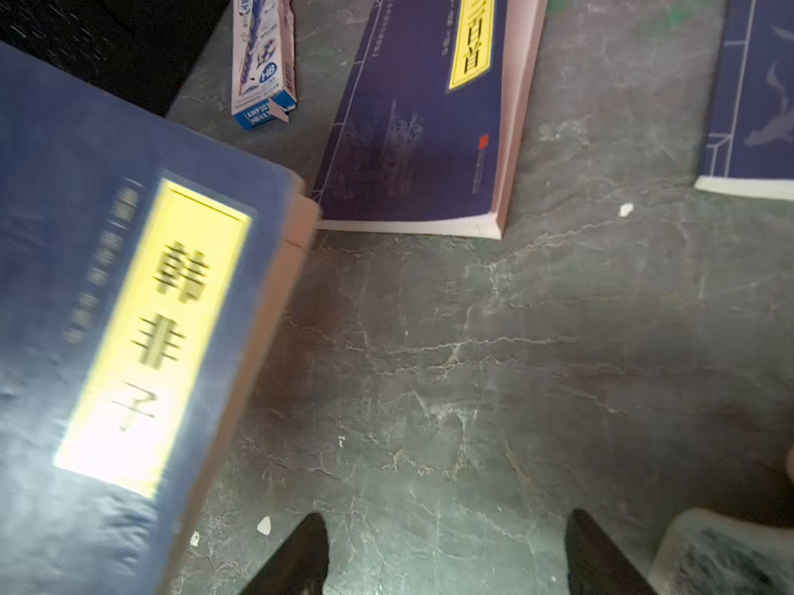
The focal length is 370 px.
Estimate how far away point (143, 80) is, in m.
0.325
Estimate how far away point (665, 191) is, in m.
0.181
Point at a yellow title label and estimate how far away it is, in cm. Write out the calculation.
Location: (128, 414)
Edge pixels: (103, 480), (211, 199)
Size in pixels = sqrt((211 - 103)^2 + (480 - 199)^2) = 301 px
Actual size: about 8.9 cm
Distance from the camera = focal length * actual size / size in pixels = 370 * 8.9 / 301 = 10.9 cm
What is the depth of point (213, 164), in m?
0.115
